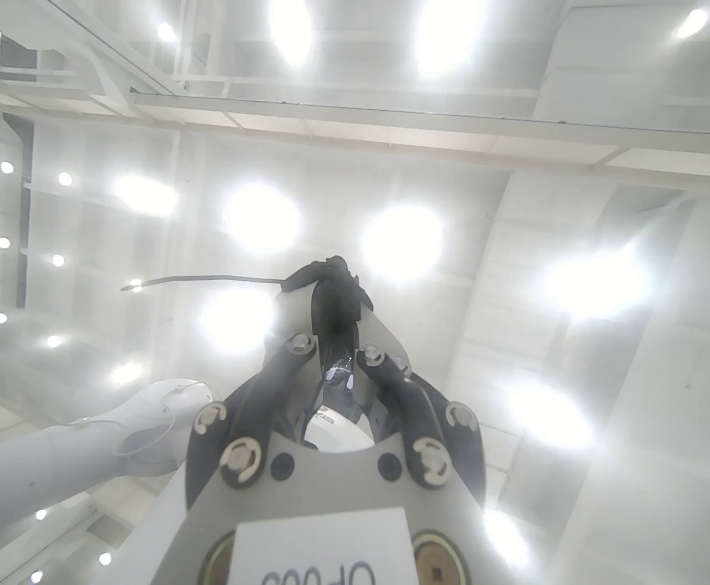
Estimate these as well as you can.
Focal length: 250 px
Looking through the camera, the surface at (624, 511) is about 3.41 metres away.
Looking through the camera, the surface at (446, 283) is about 4.92 metres away.
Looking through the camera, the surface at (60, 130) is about 4.18 metres away.
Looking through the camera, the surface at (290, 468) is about 0.06 metres away.
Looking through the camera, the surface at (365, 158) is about 4.83 metres away.
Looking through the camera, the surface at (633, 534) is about 3.31 metres away.
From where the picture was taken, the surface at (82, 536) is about 4.38 metres away.
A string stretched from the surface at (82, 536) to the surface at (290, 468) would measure 7.63 metres.
